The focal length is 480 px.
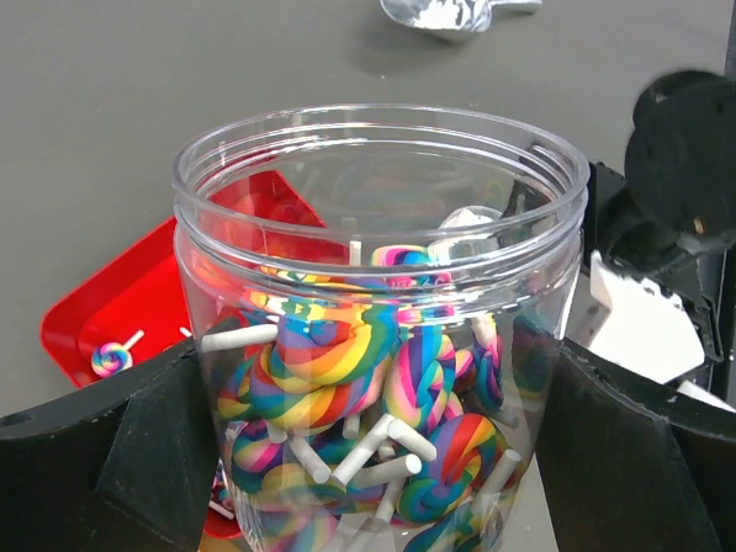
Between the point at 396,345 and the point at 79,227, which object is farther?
the point at 79,227

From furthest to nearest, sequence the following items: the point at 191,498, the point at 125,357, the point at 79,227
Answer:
the point at 79,227 > the point at 125,357 > the point at 191,498

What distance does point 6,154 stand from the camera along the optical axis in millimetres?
373

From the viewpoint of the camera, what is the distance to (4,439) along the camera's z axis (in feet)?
0.193

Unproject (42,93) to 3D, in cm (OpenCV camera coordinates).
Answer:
(-26.4, -14.8, 38.7)

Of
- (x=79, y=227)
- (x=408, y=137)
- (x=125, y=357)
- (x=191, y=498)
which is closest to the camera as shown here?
(x=191, y=498)

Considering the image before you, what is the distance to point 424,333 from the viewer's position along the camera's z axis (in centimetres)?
8.0

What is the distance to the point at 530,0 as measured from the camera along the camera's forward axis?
460 millimetres

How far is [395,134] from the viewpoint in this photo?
0.135 meters

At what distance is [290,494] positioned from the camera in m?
0.094

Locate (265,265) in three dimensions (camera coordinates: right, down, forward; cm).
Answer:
(-1.7, -0.2, 7.8)

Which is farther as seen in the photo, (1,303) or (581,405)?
(1,303)

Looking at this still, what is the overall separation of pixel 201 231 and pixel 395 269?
0.122 feet

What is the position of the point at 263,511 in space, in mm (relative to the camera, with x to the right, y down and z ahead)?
(-22, 49, 100)

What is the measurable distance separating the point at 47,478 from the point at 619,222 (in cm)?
24.8

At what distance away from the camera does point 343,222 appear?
0.149m

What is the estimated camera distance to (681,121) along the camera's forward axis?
0.579ft

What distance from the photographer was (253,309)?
83 mm

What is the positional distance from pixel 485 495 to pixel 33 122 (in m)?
0.438

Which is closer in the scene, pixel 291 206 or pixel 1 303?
pixel 291 206

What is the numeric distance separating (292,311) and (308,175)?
0.069 meters

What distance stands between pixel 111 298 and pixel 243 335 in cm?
31.1
